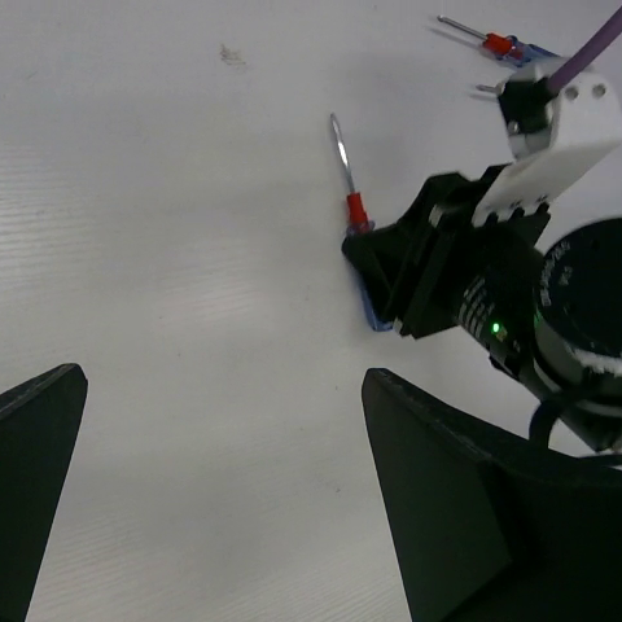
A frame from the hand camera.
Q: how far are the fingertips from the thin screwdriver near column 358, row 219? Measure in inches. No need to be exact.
About 10 inches

